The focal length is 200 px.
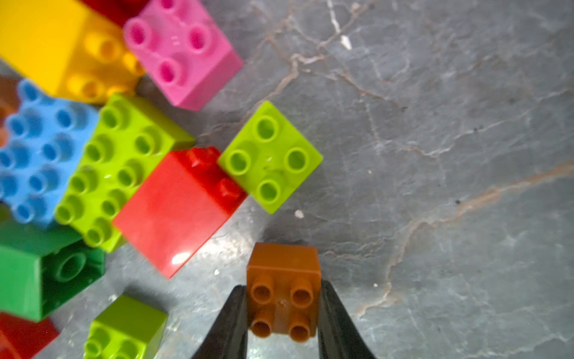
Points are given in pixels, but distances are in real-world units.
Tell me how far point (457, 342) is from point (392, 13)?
159 mm

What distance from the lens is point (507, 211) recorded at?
9.6 centimetres

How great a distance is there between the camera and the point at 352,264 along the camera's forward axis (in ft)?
0.352

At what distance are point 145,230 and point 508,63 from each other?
6.48 inches

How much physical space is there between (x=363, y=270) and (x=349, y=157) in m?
0.057

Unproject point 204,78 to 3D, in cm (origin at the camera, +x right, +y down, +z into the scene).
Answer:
(-3.1, -3.7, 8.1)

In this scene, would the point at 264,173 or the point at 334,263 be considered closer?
the point at 264,173

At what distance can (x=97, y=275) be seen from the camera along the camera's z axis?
120 mm

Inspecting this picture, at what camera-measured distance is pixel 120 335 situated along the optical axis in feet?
0.352

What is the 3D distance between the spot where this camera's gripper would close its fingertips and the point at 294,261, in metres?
0.019

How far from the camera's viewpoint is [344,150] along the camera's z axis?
0.097 m

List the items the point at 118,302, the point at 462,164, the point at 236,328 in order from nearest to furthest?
the point at 236,328 → the point at 462,164 → the point at 118,302

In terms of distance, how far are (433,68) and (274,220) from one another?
9.8 centimetres

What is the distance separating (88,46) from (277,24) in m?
0.074

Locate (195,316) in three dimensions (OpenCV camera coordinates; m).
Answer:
(-0.052, 0.078, 0.122)

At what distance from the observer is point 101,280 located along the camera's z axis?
124 millimetres

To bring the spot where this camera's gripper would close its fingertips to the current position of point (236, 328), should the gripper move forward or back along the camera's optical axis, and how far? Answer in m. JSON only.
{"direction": "back", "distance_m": 0.023}

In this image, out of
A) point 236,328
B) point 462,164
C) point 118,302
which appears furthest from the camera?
point 118,302

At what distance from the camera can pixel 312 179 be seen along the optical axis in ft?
0.331

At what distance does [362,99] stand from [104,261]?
0.168 meters

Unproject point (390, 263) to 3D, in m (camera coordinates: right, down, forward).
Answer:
(0.057, 0.041, 0.105)

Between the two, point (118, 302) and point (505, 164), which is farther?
point (118, 302)

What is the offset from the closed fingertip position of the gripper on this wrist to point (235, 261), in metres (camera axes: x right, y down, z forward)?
(-0.026, -0.007, 0.018)

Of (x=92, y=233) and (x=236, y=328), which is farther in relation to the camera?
(x=92, y=233)

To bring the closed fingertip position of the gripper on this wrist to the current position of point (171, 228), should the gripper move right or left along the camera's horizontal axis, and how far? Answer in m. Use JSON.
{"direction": "left", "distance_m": 0.044}

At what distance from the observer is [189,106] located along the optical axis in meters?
0.091

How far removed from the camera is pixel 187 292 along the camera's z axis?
12.0 centimetres
